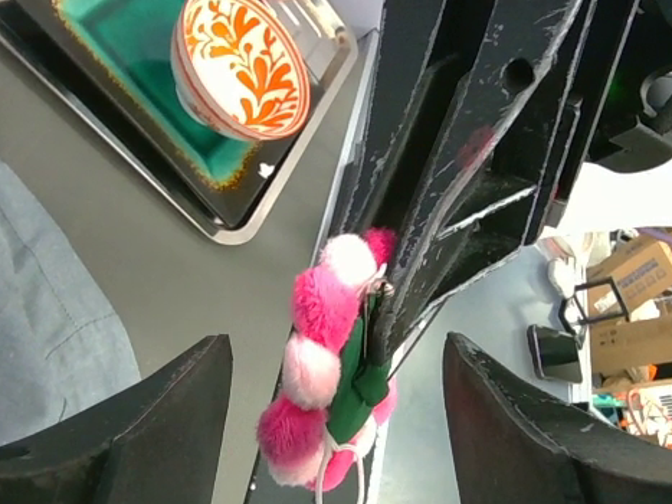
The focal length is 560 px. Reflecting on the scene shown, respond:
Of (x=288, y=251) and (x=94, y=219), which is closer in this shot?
(x=94, y=219)

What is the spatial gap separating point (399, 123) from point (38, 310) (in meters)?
0.25

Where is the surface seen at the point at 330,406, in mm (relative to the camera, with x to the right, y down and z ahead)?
(-2, 40, 142)

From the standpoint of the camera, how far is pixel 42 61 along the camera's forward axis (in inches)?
13.81

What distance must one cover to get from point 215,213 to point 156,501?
330 millimetres

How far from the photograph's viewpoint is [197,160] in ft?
1.36

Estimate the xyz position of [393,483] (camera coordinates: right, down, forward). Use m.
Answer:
(0.051, 0.204, 0.488)

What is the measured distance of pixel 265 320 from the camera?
0.44 metres

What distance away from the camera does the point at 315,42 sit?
586mm

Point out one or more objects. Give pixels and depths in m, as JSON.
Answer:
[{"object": "tray", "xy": [229, 228], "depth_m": 0.427}]

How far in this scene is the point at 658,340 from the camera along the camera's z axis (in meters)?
2.76

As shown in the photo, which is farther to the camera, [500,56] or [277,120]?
[277,120]

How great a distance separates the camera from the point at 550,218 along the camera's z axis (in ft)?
0.64

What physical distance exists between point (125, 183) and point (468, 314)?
43.2 centimetres

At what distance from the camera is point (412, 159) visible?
0.15 metres

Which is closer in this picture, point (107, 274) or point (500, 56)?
point (500, 56)

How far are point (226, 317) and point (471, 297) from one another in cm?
36.3

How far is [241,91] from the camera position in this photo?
1.475 ft
